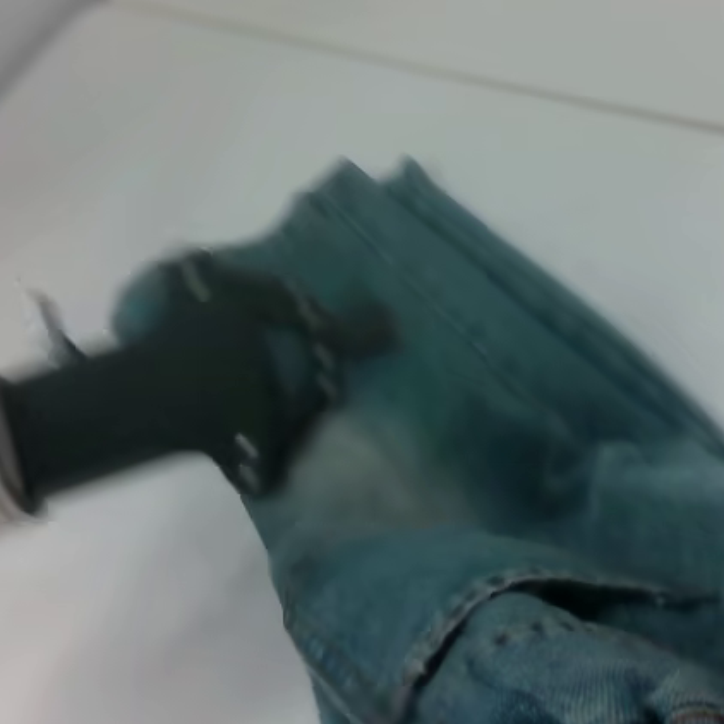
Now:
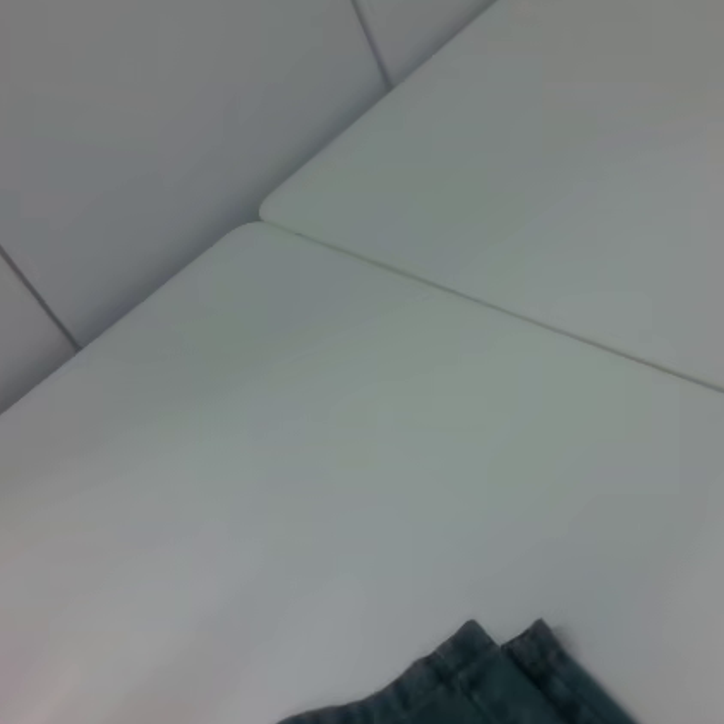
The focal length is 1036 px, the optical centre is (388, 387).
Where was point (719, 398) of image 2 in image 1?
[603, 123]
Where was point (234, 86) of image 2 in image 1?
out of view
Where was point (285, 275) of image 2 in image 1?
[130, 63]
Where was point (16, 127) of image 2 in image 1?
out of view
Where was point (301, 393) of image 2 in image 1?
[156, 189]
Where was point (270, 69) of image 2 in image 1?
out of view
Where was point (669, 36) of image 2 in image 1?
out of view
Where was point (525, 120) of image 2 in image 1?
out of view
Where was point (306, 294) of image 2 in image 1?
[153, 80]
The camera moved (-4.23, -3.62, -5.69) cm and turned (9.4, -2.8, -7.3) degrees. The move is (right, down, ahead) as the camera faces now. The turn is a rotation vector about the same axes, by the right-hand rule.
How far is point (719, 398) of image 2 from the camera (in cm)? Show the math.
Same point in image 1: (603, 123)
Lens distortion: small
Without the rotation = (603, 123) rotated by (-9.4, 2.8, 7.3) degrees = (671, 328)
Shift in y = 328 - 398 = -70 px
Pixels from centre = 328 - 387 = -59 px
Depth = (focal length * move down - pixels from centre * move ahead) / shift = (1036 * (-3.62) - (-59) * (-5.69)) / (-70) = (-3750.32 - 335.71) / (-70) = -4086.03 / (-70) = 58.4 cm
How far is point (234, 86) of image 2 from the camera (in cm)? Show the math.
Same point in image 1: out of view, so can't triangulate
Depth by eye: about 93.1 cm
